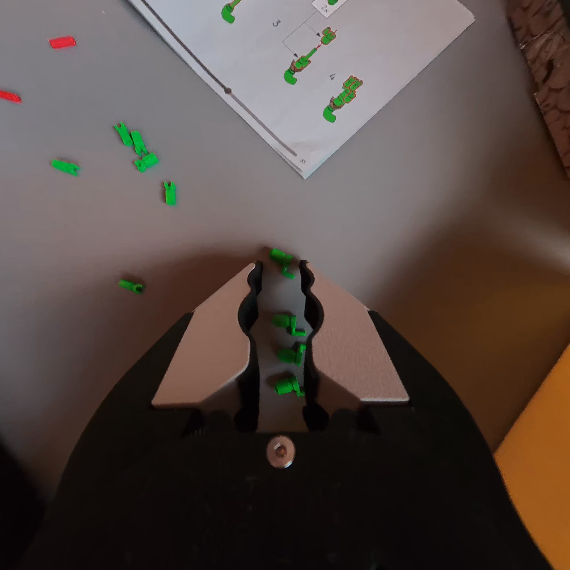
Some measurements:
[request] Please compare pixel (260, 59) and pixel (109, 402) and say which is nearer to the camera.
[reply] Should be pixel (109, 402).
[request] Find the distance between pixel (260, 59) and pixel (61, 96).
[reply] Around 140 mm, point to point.
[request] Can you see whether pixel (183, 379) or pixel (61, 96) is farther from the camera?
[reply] Pixel (61, 96) is further.
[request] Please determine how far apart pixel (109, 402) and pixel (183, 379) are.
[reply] Approximately 18 mm.
